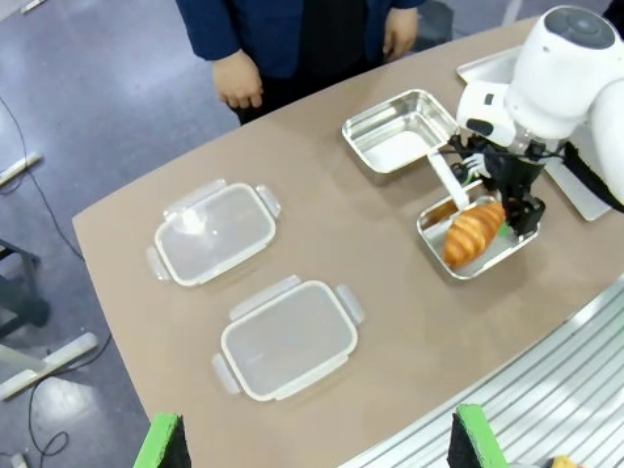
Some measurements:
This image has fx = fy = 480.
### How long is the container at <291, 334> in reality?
23.6 cm

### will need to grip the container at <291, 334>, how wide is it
16.2 cm

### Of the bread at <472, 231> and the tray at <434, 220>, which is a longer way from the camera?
The tray

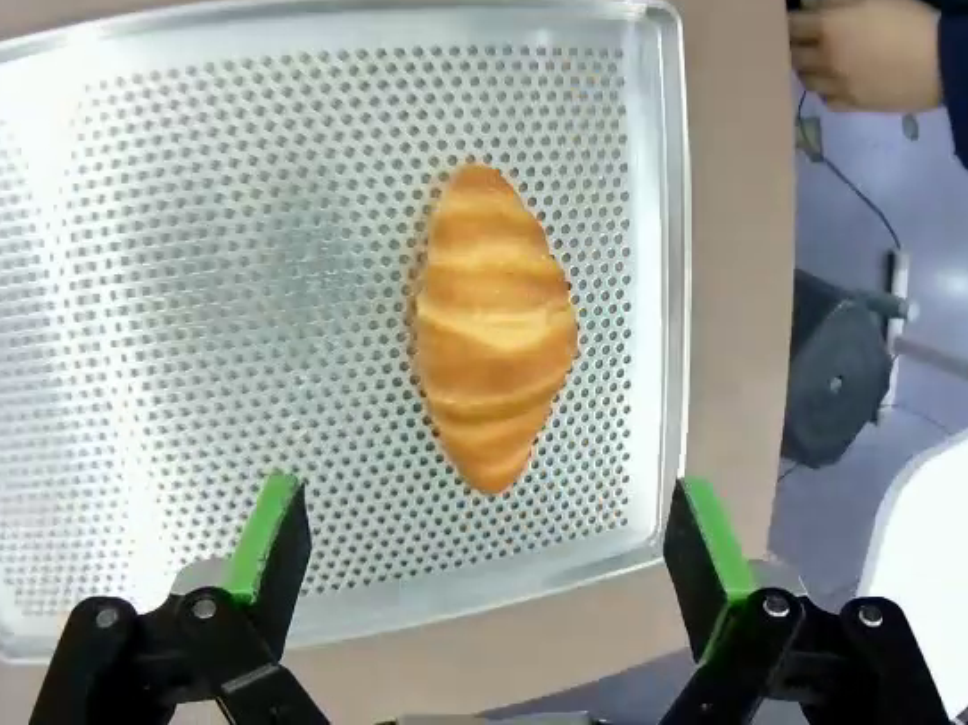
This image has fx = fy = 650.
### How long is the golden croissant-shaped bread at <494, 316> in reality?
14.0 cm

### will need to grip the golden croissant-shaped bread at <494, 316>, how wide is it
6.6 cm

